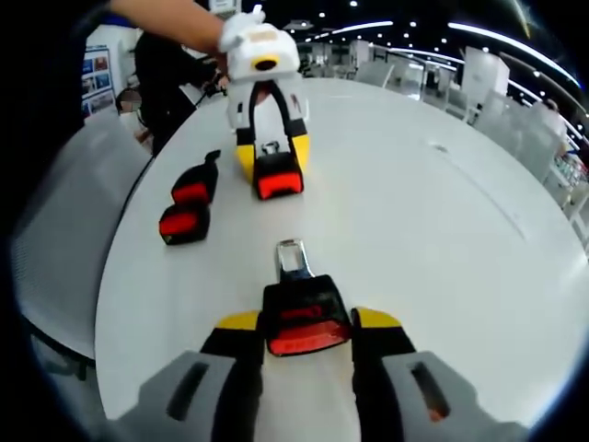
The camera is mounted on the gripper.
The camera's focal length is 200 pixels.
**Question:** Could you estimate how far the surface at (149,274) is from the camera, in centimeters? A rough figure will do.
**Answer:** 15cm

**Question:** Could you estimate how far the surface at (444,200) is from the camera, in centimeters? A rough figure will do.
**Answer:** 20cm

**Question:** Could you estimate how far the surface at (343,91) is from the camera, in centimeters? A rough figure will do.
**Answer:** 73cm

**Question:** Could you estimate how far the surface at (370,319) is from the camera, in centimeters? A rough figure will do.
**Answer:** 9cm

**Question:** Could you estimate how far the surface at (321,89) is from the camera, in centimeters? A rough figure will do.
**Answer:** 76cm

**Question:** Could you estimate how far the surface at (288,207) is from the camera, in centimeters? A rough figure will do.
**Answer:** 20cm

